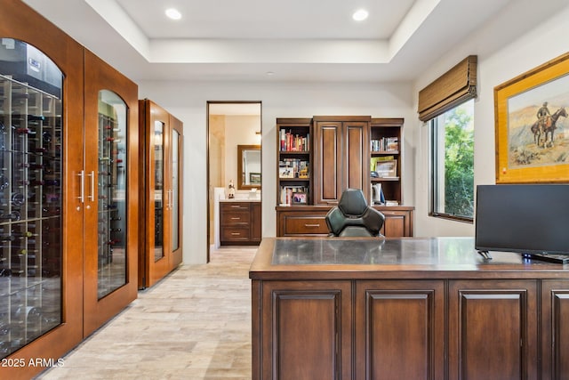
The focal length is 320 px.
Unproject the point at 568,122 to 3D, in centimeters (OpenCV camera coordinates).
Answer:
(195, -46, 217)

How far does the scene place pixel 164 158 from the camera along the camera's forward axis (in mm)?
3932

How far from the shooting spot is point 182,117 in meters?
4.81

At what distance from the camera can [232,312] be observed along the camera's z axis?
2.93m

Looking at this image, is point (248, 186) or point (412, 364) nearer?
point (412, 364)

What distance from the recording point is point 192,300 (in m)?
3.26

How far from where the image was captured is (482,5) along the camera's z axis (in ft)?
9.01

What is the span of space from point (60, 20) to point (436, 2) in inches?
138

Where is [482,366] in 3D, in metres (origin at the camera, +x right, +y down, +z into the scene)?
(0.92, 0.82, 1.47)

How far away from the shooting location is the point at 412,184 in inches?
188

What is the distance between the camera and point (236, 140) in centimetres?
694

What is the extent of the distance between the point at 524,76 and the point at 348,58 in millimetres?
2055

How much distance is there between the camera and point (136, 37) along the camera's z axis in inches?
145

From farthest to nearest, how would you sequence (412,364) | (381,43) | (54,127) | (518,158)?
(381,43)
(518,158)
(54,127)
(412,364)

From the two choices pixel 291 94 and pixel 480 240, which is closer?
pixel 480 240

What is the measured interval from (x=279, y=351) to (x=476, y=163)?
2.81 metres

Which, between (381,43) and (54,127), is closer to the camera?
(54,127)

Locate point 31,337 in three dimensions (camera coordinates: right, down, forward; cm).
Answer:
(-151, 88, 188)

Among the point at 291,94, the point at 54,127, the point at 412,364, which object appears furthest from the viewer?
the point at 291,94

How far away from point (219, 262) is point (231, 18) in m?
3.41

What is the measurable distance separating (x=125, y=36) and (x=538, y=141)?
403 cm

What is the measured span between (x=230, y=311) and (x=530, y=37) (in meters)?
3.41

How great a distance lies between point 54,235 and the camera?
209cm
